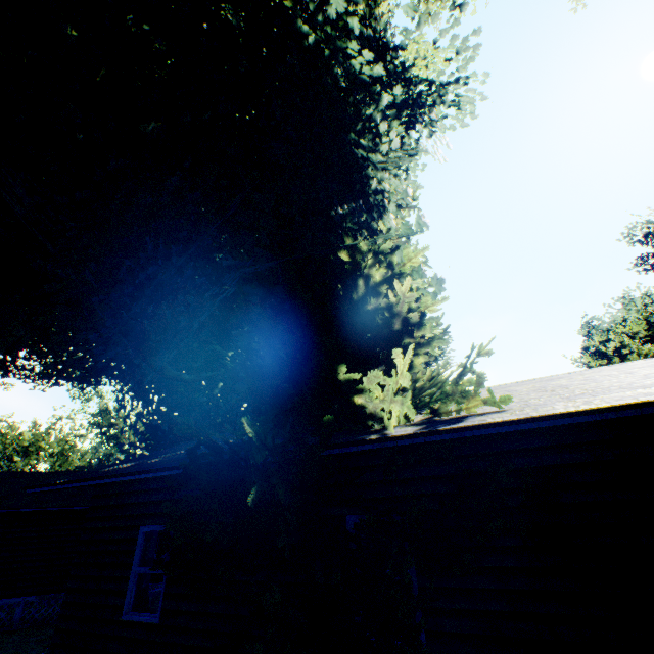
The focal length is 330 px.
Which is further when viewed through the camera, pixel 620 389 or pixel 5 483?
pixel 5 483

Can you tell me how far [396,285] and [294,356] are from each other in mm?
2654

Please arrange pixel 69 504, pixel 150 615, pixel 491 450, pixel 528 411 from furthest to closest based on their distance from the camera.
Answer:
pixel 69 504
pixel 150 615
pixel 491 450
pixel 528 411

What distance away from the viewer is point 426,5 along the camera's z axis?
8703mm

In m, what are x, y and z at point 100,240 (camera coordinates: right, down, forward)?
(-3.51, -1.34, 5.07)

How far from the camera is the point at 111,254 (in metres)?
7.55

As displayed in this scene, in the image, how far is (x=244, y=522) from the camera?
495cm

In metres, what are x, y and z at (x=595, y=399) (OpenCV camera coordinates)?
(3.38, 0.91, 4.12)

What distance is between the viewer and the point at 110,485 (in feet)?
27.1

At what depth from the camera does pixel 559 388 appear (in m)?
5.99

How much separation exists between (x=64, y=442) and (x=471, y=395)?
99.8 meters

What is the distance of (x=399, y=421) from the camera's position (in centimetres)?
547

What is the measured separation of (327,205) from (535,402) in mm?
4966

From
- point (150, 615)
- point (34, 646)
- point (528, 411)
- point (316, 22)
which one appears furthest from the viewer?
point (34, 646)

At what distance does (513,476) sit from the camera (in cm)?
473

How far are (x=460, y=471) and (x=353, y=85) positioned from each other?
746cm

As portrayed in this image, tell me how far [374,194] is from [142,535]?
1004cm

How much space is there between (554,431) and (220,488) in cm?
503

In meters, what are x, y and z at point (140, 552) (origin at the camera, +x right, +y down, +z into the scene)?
(-4.03, 4.87, 7.07)

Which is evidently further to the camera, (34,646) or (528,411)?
(34,646)

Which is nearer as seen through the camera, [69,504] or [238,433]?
[238,433]

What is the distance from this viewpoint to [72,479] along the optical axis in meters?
7.08

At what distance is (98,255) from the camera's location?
529 cm
